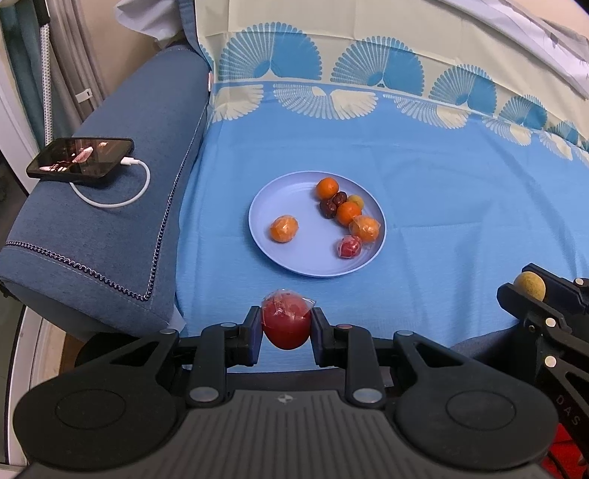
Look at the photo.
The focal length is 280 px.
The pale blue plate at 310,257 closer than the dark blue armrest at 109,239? No.
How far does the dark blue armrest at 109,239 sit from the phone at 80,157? 0.120 m.
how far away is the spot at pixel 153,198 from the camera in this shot 0.327 m.
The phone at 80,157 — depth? 0.250 m.
